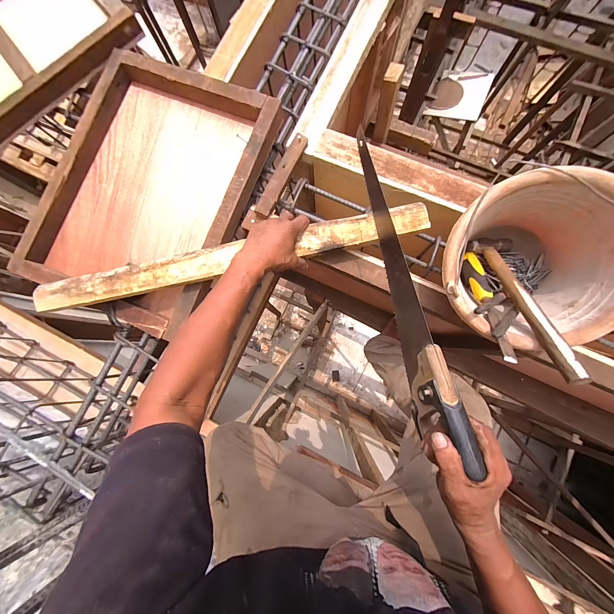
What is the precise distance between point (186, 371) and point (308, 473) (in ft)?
1.63

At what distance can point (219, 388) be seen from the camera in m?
0.88

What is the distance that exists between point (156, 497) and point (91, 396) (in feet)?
1.56

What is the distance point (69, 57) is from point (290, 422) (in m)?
2.03

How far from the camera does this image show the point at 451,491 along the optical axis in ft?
0.92

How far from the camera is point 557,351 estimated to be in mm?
357

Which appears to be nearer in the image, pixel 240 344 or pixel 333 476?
pixel 333 476

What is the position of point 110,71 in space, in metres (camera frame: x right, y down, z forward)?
(-0.428, -0.510, 0.567)

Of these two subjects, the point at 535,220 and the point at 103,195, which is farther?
the point at 103,195

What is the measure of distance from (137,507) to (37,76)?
0.93m

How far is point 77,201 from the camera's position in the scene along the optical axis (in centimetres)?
58.4

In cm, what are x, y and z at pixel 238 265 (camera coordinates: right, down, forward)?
(-10.2, -6.1, 38.6)

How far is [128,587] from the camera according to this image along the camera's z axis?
15.6cm

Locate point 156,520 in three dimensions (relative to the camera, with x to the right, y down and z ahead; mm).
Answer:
(-110, 156, 190)

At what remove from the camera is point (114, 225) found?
576 mm

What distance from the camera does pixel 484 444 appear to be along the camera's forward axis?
0.28 metres

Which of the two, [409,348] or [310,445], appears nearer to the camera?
[409,348]

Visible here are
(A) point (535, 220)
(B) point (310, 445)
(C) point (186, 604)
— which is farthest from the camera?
(B) point (310, 445)

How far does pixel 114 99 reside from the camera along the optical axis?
58.5 cm

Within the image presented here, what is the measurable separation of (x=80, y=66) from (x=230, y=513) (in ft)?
3.46

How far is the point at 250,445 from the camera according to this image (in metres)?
0.55

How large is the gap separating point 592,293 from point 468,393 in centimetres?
25.4

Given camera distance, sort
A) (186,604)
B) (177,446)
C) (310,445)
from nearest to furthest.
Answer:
(186,604), (177,446), (310,445)
